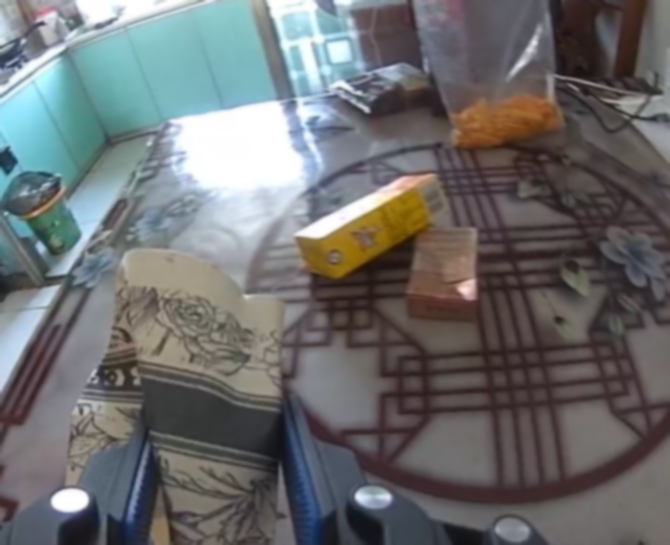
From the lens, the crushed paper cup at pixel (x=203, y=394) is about 4 inches away.
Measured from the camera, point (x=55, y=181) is 71 inches away.
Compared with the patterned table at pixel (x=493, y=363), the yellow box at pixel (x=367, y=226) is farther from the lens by 2 inches.
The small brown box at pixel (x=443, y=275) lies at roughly 14 inches from the camera.
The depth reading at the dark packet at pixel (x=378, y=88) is 25 inches.
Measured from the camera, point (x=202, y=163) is 25 inches away.
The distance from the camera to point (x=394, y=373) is 13 inches.
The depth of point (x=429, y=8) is 19 inches.
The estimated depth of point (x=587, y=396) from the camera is 12 inches.
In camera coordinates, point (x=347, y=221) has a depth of 15 inches.
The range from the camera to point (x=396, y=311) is 15 inches.
